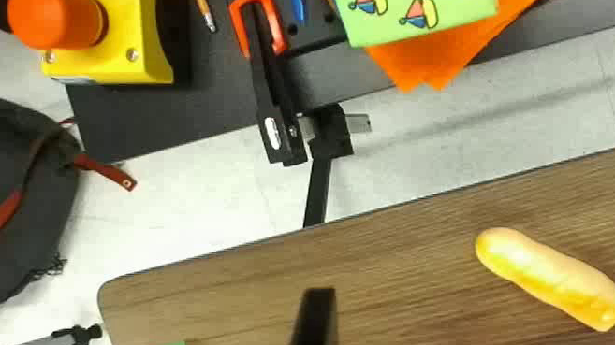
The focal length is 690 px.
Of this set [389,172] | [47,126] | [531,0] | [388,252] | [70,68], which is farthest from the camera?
[47,126]

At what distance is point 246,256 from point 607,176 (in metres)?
0.253

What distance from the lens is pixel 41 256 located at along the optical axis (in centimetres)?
132.7

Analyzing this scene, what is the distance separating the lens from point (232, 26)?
0.494 m

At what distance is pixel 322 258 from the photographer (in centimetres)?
48.0

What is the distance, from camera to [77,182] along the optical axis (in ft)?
4.622

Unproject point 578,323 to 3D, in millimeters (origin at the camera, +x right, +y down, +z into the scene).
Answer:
(176, 98, 422)

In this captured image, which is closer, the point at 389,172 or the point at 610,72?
the point at 610,72

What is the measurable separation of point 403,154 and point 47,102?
0.700 m

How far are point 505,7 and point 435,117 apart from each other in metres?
0.730

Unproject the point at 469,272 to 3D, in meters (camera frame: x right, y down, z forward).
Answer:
(0.108, 0.066, 0.444)

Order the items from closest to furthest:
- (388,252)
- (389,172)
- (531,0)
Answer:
(531,0) < (388,252) < (389,172)

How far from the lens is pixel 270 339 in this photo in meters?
0.499

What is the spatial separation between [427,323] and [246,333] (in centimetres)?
13.5

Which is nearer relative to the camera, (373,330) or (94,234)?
(373,330)

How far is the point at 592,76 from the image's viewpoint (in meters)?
1.051

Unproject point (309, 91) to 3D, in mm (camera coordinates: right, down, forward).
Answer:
(3, -55, 484)

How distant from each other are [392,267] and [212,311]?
14.3cm

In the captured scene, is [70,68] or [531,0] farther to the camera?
[70,68]

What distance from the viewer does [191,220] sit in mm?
1364

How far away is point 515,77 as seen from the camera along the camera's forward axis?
1.092m

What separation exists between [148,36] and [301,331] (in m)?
0.379

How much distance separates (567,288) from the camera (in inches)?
15.68
